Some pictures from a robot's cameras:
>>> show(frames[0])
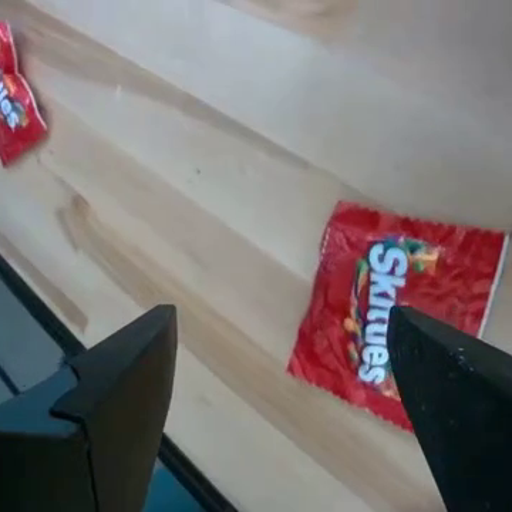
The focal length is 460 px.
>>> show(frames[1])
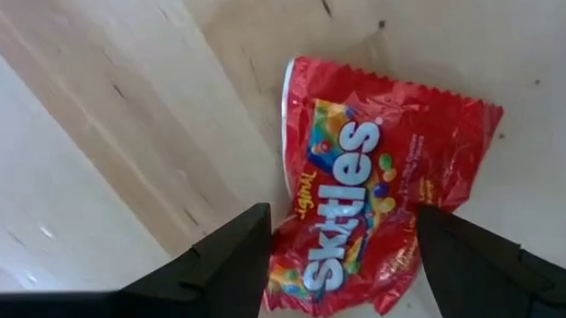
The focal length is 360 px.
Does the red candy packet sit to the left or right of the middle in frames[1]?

right

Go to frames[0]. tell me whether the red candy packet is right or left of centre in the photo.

left

